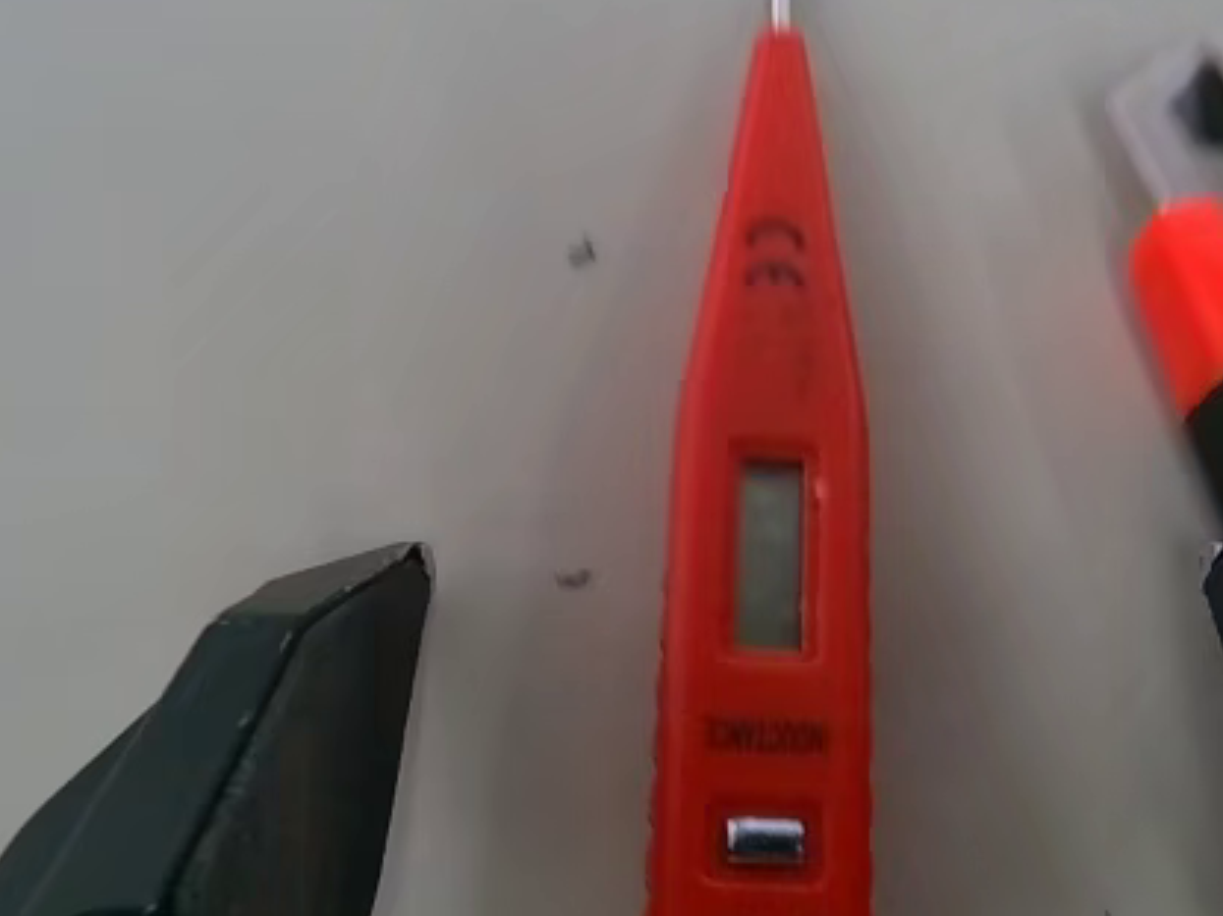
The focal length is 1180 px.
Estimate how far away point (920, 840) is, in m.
0.10
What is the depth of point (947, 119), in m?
0.12
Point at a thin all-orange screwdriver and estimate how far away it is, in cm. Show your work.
Pixel: (758, 670)
Edge pixels: (667, 552), (867, 552)
Size in pixels = 867 - 667 = 200 px
Real size ≈ 1.6 cm
Distance = focal length × real size / size in pixels = 1180 × 1.6 / 200 = 9.4 cm
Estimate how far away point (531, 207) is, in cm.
11.7
